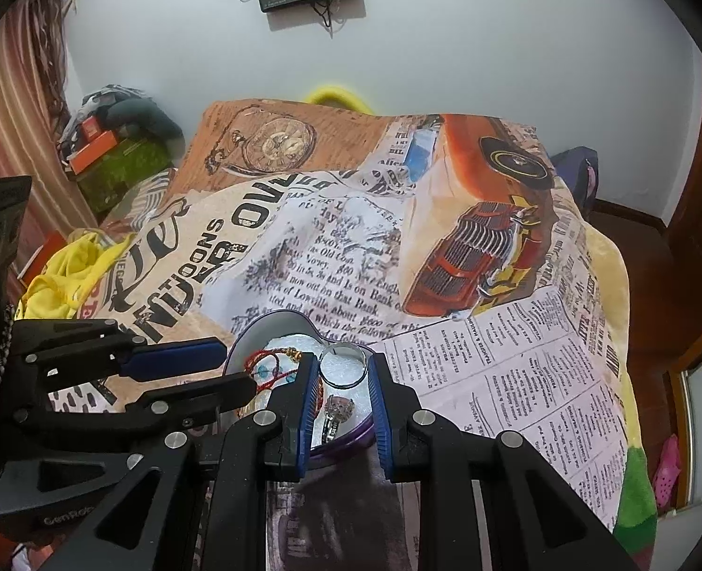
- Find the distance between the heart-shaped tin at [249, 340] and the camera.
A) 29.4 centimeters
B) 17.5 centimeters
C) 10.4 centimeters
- B) 17.5 centimeters
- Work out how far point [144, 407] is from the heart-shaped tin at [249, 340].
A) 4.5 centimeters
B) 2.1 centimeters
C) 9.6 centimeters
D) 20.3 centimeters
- C) 9.6 centimeters
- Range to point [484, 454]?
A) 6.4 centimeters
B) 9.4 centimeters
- A) 6.4 centimeters
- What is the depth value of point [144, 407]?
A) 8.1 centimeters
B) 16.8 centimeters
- A) 8.1 centimeters
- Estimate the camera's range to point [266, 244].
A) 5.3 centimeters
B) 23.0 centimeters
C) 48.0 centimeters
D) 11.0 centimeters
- B) 23.0 centimeters
